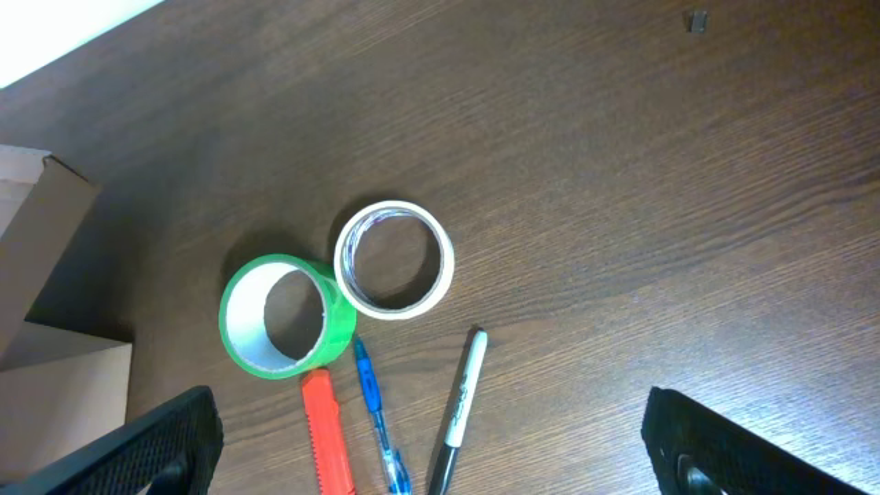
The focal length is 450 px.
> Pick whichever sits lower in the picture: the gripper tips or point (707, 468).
Point (707, 468)
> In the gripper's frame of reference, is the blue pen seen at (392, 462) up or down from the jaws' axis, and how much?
Down by 0.218 m
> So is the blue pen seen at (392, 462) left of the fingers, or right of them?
Left
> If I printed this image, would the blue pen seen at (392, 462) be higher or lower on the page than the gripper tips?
Lower
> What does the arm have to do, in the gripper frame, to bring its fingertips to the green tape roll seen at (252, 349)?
Left by 0.141 m, down by 0.141 m, forward by 0.202 m
